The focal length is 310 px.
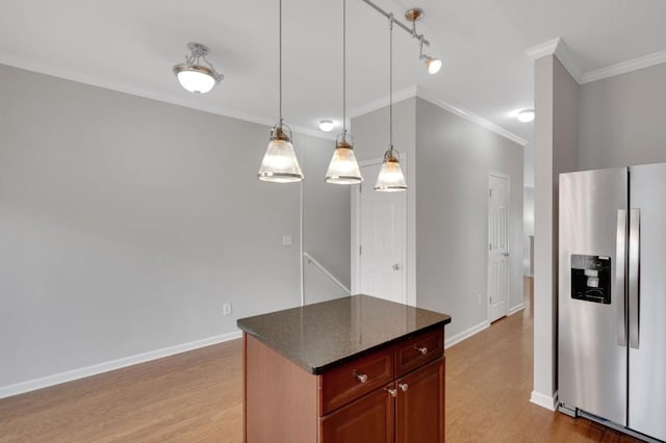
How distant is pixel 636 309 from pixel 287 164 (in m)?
2.37

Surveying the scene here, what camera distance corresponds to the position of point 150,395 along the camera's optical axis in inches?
102

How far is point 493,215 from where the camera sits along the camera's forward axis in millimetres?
4414

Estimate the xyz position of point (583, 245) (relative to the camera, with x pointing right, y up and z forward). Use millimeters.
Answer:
(1753, -171, 2205)

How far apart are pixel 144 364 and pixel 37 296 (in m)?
1.11

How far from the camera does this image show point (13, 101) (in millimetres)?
2594

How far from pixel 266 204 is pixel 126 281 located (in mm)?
1746

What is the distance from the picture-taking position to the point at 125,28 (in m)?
2.22

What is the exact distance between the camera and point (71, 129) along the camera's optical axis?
284 cm

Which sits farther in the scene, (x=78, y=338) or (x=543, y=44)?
(x=78, y=338)

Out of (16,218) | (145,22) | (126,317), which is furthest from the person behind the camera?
(126,317)

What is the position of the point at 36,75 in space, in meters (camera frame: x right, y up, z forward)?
(-2.53, 1.25, 2.69)

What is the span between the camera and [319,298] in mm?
4723

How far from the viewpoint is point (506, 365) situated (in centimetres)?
312

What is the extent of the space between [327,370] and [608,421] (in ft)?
7.70

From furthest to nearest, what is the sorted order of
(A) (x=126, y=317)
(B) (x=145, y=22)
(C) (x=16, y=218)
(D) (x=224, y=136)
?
1. (D) (x=224, y=136)
2. (A) (x=126, y=317)
3. (C) (x=16, y=218)
4. (B) (x=145, y=22)

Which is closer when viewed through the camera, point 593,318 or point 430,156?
point 593,318

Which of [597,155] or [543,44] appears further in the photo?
[597,155]

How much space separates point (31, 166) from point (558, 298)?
14.5ft

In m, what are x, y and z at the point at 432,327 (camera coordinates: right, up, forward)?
(0.51, -0.54, 1.60)

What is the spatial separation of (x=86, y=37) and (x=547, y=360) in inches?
167

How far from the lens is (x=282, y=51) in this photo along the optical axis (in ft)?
8.21

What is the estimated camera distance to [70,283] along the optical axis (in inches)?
111
